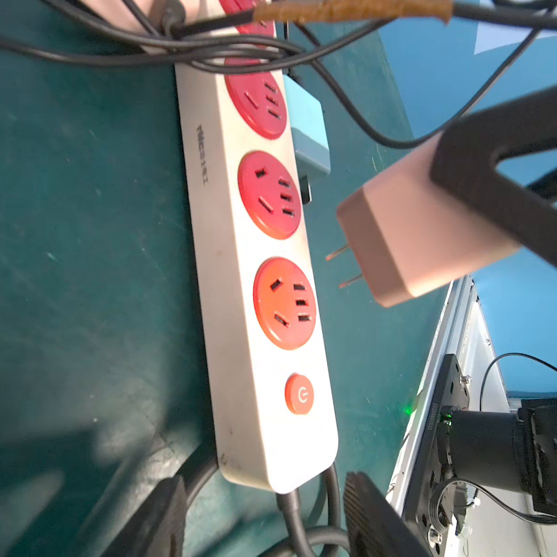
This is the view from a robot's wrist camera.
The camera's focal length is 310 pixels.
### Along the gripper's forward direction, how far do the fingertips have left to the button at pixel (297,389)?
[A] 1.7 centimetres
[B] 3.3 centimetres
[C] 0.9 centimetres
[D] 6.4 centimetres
[B]

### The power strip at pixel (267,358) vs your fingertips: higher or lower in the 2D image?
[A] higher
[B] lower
[A]

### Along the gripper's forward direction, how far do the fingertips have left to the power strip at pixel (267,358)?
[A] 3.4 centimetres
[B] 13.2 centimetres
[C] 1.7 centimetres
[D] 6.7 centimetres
[A]

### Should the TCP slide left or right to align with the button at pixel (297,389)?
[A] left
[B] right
[B]

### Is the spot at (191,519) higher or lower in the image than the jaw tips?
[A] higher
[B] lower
[B]

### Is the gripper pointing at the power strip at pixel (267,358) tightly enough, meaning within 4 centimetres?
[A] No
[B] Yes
[B]

